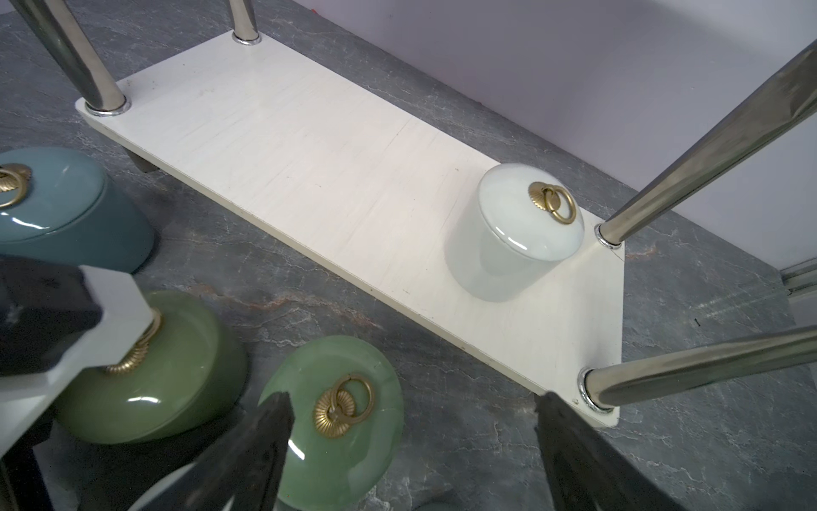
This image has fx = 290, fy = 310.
[request] To increase the gap between the white canister and the teal cylinder @ (75, 222) by moving only the white canister, do I sweep it right or left in the image?
[reply] right
[request] If the white canister is going to bump into the teal cylinder @ (75, 222) by moving sideways, it has to move which way in the picture, left or right?
[reply] left
